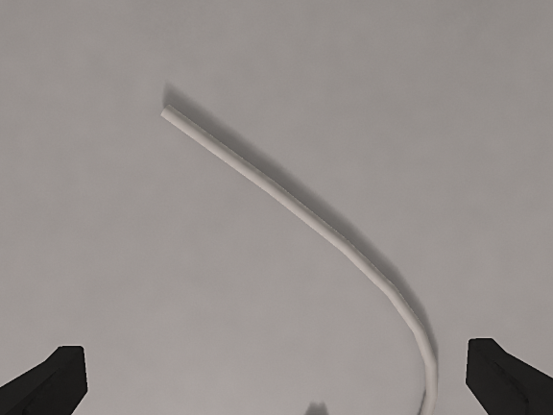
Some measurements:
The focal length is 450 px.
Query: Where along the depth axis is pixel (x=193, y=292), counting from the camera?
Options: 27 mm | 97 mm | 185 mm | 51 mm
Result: 185 mm
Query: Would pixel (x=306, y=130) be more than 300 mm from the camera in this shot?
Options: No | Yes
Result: No
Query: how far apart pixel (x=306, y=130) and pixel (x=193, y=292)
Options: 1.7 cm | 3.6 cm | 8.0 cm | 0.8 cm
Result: 8.0 cm
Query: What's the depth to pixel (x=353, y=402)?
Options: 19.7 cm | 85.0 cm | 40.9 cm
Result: 19.7 cm
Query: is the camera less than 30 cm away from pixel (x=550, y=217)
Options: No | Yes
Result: Yes
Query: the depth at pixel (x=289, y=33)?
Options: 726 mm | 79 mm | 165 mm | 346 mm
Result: 165 mm
